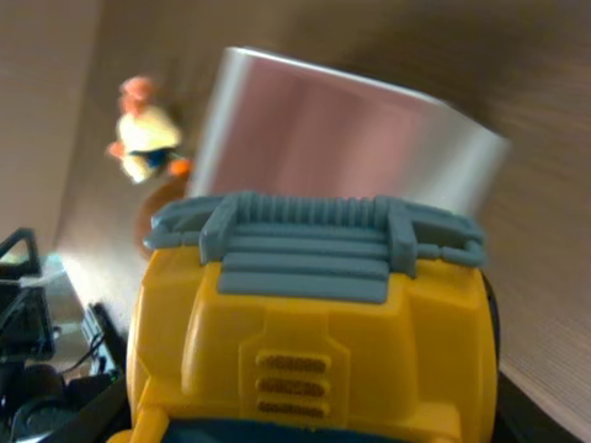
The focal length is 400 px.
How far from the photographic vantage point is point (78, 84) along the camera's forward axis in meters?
0.925

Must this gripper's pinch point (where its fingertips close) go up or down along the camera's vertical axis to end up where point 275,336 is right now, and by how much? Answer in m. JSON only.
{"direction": "up", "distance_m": 0.017}

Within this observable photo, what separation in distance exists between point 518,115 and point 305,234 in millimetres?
242

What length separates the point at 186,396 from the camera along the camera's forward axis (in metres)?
0.063

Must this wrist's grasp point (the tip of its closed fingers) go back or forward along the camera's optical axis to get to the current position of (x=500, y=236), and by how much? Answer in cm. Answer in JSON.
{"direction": "forward", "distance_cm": 16.3}

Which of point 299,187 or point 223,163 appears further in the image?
point 299,187

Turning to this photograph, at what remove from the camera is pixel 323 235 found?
0.070 metres

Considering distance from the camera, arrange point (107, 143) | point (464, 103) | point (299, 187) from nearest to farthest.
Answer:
1. point (464, 103)
2. point (299, 187)
3. point (107, 143)

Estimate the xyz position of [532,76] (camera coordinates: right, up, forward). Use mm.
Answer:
(150, 91, 250)

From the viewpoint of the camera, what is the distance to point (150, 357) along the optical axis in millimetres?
67

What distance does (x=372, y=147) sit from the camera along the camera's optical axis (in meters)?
0.332

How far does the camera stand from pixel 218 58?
20.25 inches

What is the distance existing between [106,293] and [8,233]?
0.482 meters

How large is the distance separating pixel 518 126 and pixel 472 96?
1.57 inches

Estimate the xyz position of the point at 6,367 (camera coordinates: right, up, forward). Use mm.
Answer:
(-299, -151, 408)

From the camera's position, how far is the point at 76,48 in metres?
0.892

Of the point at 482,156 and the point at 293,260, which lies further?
the point at 482,156

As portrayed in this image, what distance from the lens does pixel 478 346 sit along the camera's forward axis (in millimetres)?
61

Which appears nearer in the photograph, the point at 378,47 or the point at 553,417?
the point at 553,417

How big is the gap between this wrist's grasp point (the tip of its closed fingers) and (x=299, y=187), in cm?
30.1

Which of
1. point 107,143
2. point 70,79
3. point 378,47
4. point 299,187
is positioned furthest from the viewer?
point 70,79

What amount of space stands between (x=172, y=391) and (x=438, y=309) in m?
0.044

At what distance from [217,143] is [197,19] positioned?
311 millimetres

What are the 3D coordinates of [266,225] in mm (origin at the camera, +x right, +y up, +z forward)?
(-5, -1, 73)

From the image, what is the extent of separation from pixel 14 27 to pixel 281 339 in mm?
1060

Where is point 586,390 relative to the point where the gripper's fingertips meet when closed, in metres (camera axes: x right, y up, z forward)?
(0.162, -0.059, 0.125)

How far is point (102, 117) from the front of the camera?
2.652ft
